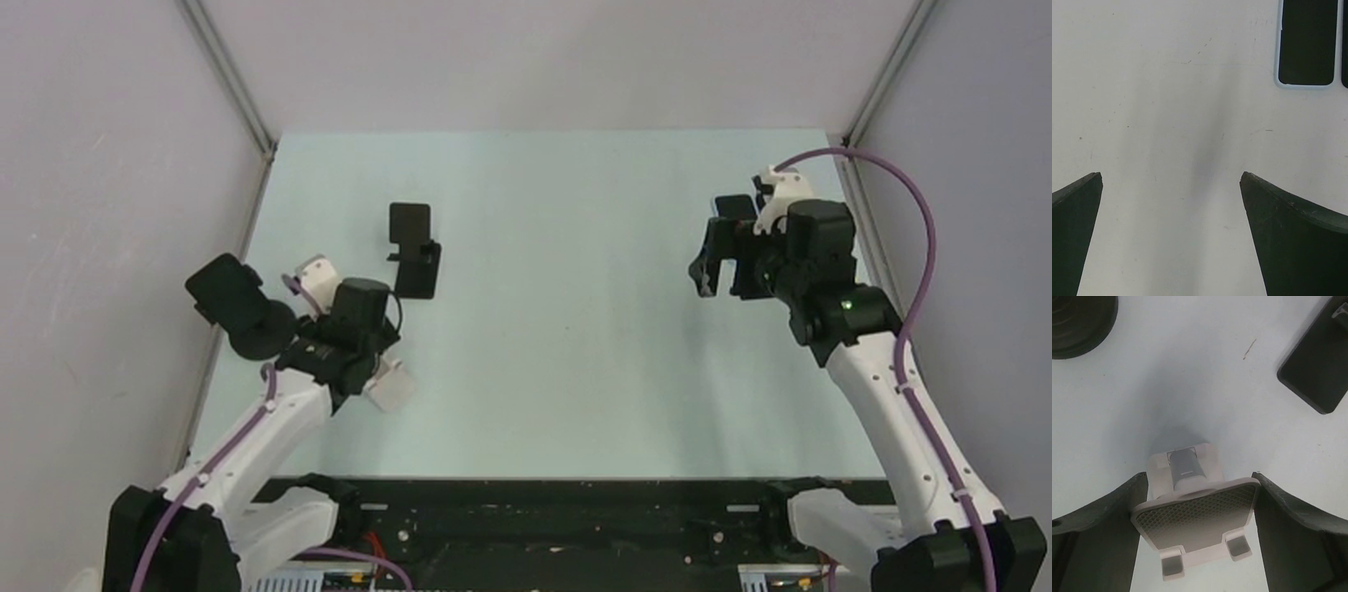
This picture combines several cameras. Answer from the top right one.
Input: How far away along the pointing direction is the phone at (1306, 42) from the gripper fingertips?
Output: 241 mm
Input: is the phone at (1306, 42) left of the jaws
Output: No
